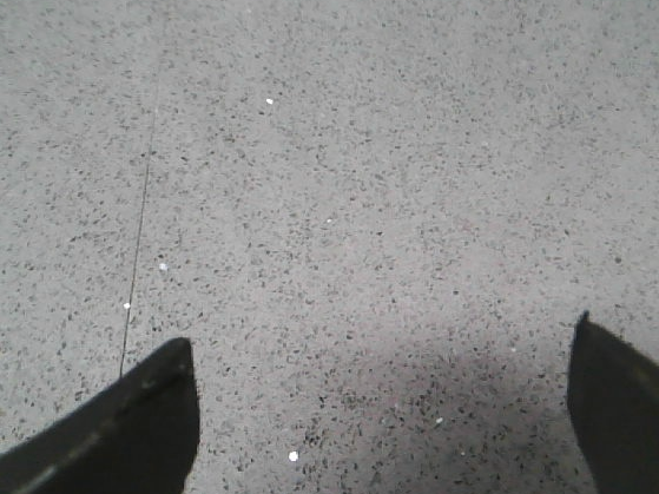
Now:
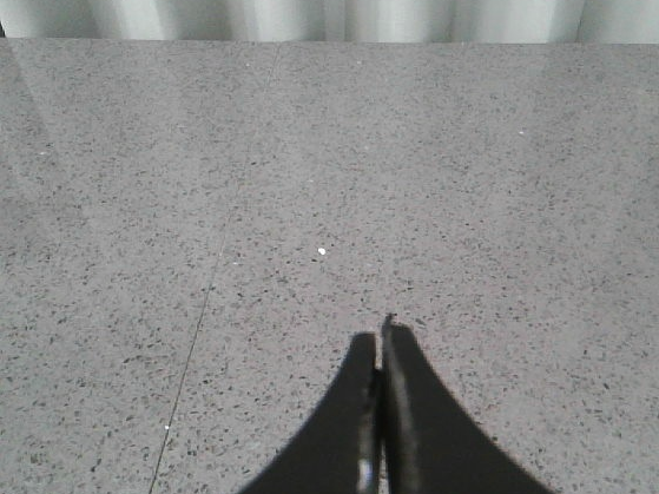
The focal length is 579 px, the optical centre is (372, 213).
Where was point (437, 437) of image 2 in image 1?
on the gripper
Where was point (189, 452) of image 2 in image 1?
[153, 328]
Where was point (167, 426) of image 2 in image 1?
[128, 304]
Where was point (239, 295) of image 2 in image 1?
[185, 159]
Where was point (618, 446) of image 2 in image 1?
[573, 291]
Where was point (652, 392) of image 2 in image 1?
[611, 235]
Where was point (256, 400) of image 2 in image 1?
[215, 271]
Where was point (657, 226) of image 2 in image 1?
[634, 49]
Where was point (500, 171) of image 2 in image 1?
out of view
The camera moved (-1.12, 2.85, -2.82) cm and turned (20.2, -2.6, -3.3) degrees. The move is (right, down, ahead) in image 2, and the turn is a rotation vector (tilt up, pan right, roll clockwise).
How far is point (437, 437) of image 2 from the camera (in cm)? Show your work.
Match in image 1: it moves with the camera, so can't triangulate
Estimated depth ≈ 7.5 cm
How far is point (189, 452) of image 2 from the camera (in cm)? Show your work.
Match in image 1: (153, 328)
Lens distortion: small
Without the rotation = (153, 328) rotated by (-20.2, 2.6, 3.3) degrees = (141, 547)
Disparity in y = 547 − 452 = 95 px
Pixels from centre = 547 − 213 = 334 px
Depth = (focal length × move down − pixels from centre × move ahead) / disparity = (579 × 2.85 − 334 × (-2.82)) / 95 = (1650.15 − (-941.88)) / 95 = 2592.03 / 95 = 27.3 cm
